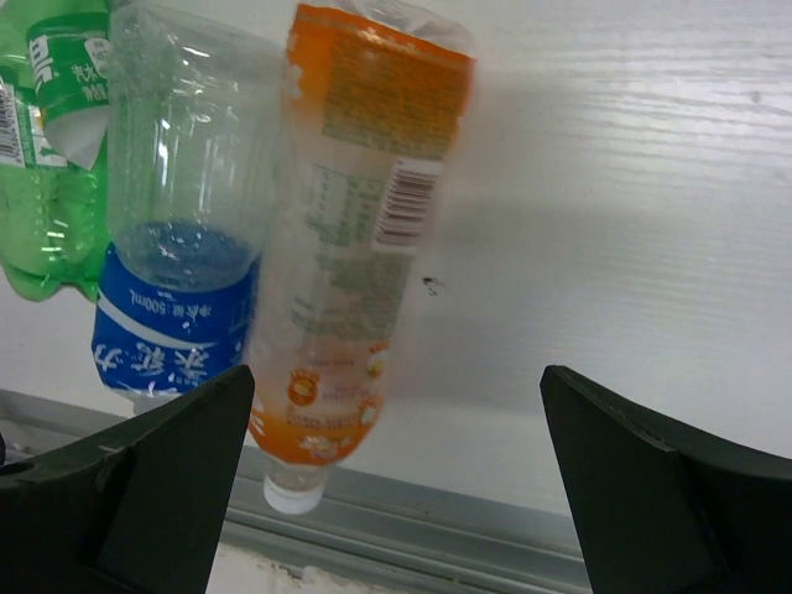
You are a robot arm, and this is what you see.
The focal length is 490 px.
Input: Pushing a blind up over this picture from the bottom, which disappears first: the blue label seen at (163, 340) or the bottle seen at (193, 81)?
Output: the blue label
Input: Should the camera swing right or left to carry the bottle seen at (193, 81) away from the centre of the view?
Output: right
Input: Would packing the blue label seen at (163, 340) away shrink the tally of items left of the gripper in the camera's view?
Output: yes
